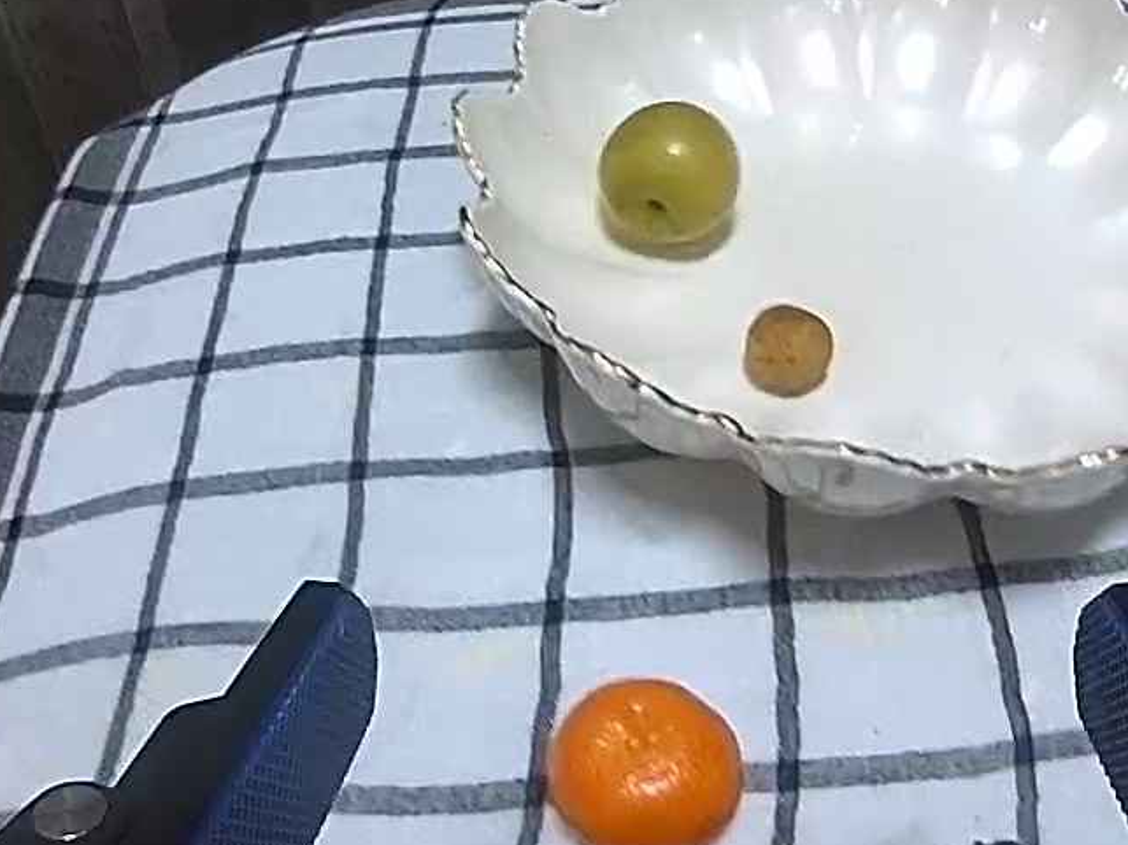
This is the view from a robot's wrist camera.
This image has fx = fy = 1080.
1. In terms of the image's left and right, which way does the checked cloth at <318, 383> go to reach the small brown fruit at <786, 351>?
right
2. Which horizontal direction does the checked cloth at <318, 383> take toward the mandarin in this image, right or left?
right
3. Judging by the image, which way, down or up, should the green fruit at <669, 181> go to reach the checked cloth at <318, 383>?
down
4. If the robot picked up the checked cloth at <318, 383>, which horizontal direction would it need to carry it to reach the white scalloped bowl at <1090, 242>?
right
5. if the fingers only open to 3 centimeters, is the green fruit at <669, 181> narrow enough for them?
no
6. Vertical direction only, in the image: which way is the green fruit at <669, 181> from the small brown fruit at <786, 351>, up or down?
up
